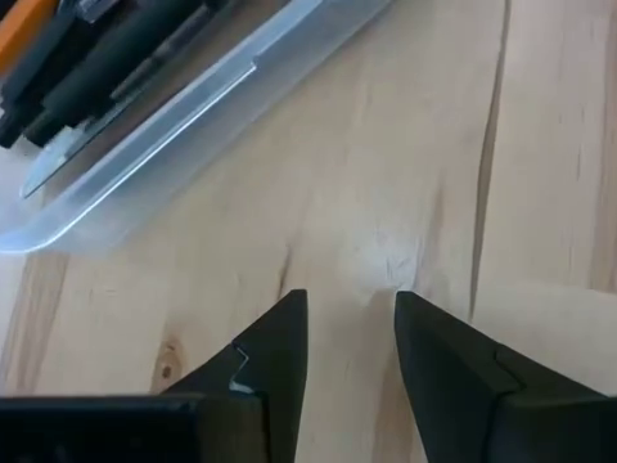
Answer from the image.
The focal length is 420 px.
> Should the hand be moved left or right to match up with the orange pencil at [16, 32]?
Confirmed: left.
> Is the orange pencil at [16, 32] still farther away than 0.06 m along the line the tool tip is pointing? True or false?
False.
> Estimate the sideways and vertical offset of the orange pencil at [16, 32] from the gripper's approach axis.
Move 0.100 m to the left and 0.071 m up.
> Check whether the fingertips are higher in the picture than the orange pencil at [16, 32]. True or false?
False.
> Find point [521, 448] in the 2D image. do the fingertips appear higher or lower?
The fingertips are higher in the 2D image.
